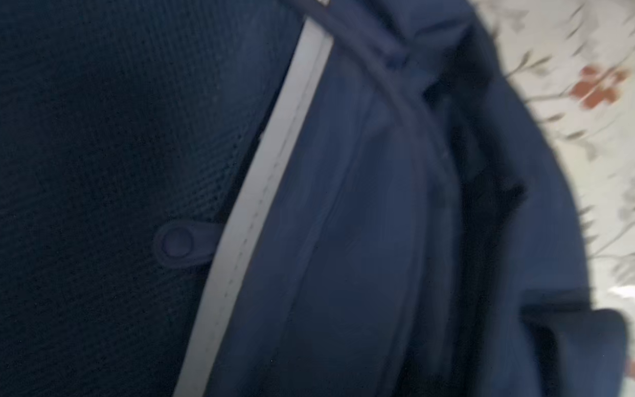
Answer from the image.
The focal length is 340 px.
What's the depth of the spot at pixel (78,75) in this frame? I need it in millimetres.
90
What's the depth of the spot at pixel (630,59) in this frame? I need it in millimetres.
158
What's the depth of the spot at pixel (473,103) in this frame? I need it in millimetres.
127
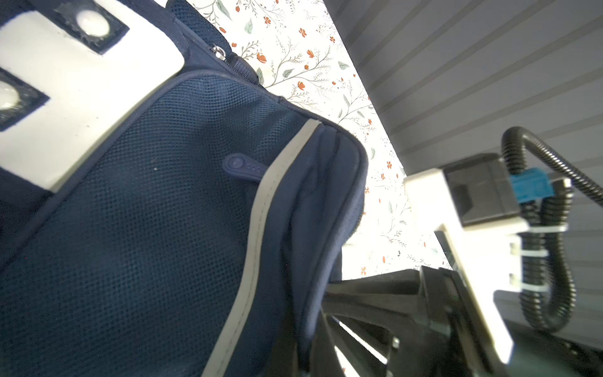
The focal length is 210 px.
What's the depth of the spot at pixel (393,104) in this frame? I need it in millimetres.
493
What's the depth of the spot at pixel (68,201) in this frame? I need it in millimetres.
99
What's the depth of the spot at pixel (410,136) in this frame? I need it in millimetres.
494
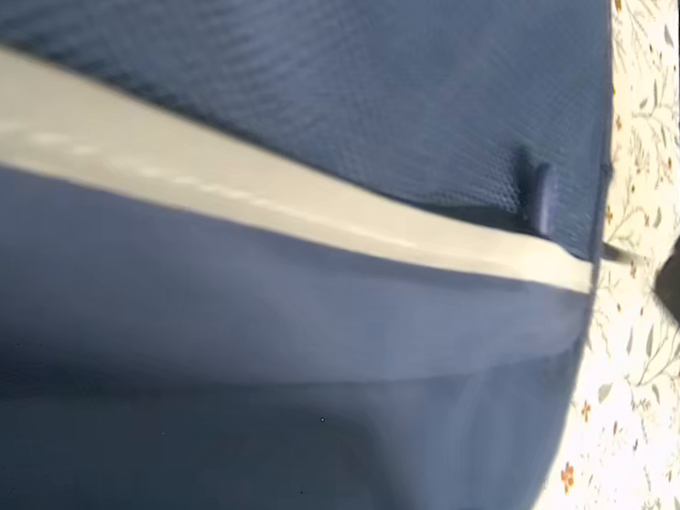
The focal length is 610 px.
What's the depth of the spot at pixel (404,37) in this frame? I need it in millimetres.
89
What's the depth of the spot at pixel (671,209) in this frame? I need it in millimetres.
573
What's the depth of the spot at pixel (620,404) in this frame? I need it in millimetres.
477
